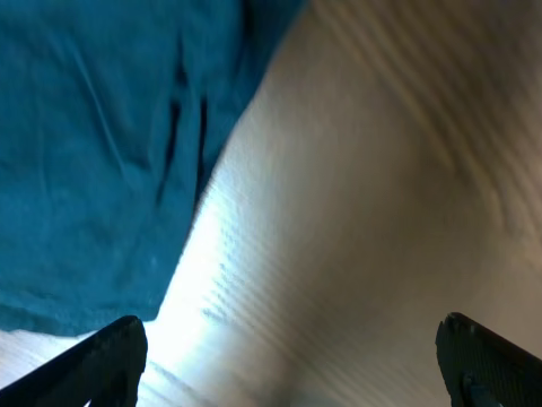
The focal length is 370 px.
Operator: Camera view: the cloth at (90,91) left or right of the gripper?
Robot: left
Operator: Would you say the end effector should go up or down, in its camera view, to point directly at the cloth?
Robot: up
Operator: Along the gripper's pointing direction, how far is the fingertip plane from the cloth?
Robot: 0.127 meters
